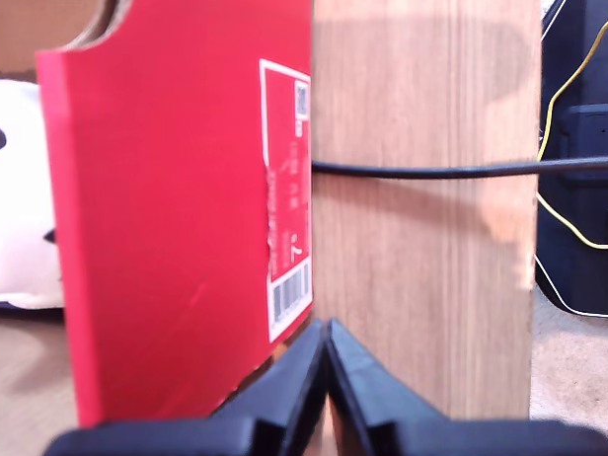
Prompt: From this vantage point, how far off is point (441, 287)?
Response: 16.7 cm

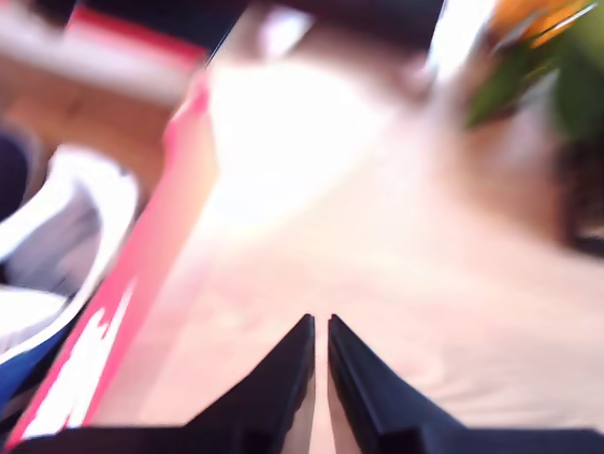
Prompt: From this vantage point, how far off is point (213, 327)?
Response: 31.6 cm

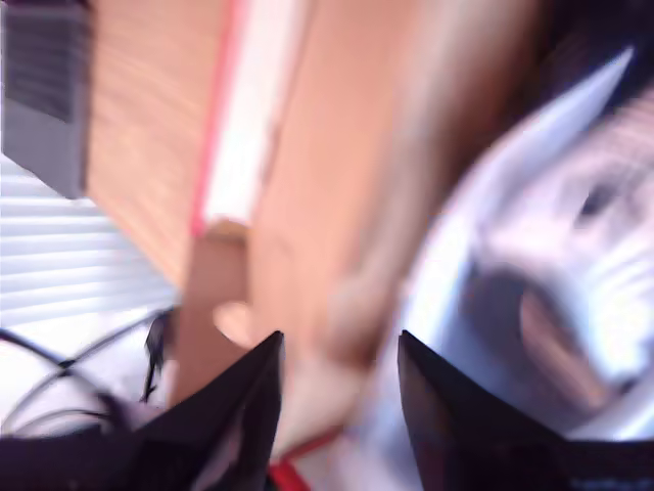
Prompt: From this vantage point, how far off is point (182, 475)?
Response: 6.6 cm

